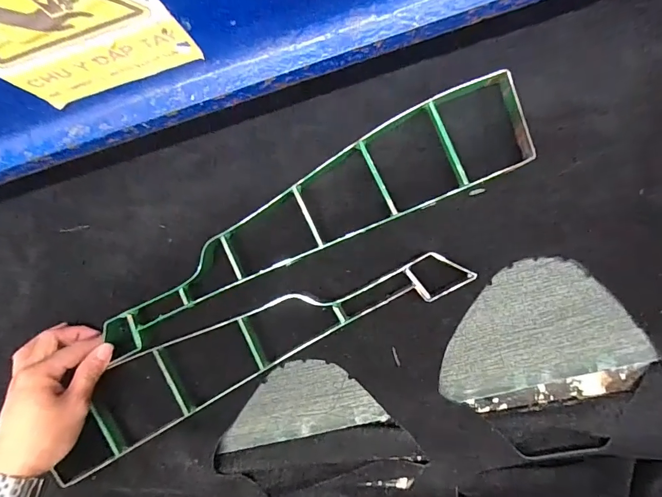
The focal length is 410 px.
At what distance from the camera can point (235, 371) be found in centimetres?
43.7

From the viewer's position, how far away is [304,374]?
1.440ft

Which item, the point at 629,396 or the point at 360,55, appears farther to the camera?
the point at 629,396

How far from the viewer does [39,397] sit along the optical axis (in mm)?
373

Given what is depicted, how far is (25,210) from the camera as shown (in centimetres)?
46.0

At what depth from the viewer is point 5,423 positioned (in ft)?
1.20

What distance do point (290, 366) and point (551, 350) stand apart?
0.869 feet

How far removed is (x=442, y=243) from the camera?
1.402ft

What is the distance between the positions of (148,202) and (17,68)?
0.19 m

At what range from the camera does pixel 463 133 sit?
0.42 m

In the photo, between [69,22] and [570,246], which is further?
[570,246]

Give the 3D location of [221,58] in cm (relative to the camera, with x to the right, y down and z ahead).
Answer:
(-8.5, -14.7, 31.7)

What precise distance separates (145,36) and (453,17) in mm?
225

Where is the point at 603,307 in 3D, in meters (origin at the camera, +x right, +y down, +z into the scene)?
(0.263, 0.057, 0.394)

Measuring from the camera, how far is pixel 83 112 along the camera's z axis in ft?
1.10

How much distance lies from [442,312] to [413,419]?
0.377 ft

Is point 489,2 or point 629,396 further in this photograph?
point 629,396

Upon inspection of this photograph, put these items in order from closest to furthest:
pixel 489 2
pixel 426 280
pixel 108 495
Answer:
pixel 489 2, pixel 426 280, pixel 108 495

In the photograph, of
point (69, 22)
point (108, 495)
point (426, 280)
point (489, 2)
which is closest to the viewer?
point (69, 22)

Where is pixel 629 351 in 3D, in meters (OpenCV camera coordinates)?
(0.289, 0.099, 0.394)

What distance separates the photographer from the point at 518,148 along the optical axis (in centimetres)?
39.8

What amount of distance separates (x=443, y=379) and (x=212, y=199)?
0.31 metres

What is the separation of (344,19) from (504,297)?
0.961 ft
